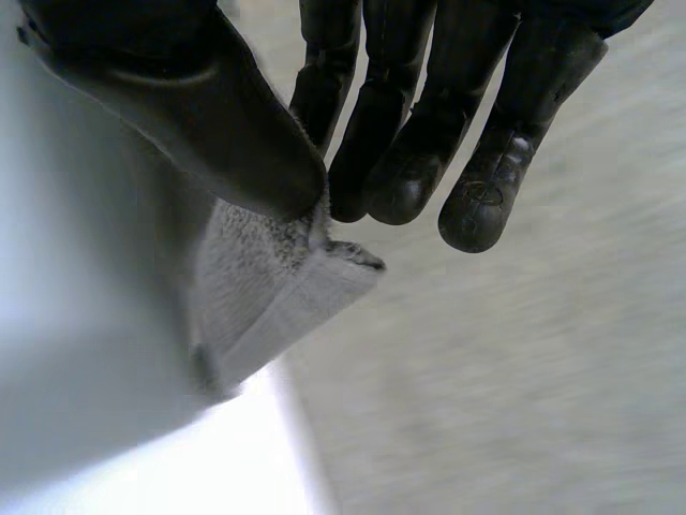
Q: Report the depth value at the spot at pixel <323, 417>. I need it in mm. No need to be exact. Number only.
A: 595
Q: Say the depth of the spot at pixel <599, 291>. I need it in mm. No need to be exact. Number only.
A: 507
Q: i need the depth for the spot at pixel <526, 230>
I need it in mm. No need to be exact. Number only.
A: 543
